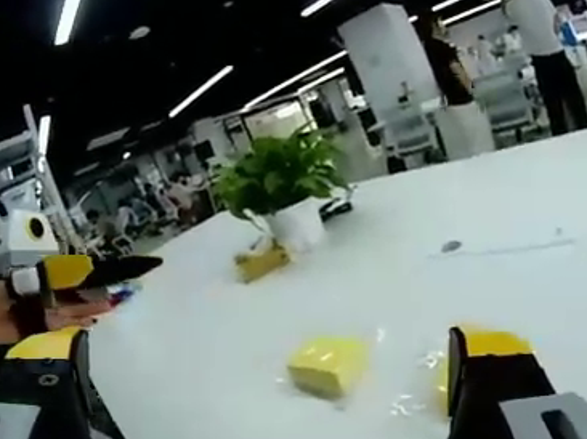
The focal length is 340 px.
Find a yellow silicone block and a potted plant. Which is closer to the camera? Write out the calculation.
Yellow silicone block: at (324, 367), depth ~ 35.8 cm
Potted plant: at (275, 183), depth ~ 80.2 cm
Depths: 35.8 < 80.2
Closer: yellow silicone block
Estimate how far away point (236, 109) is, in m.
5.603
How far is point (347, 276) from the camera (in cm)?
65.4
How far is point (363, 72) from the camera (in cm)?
531.3
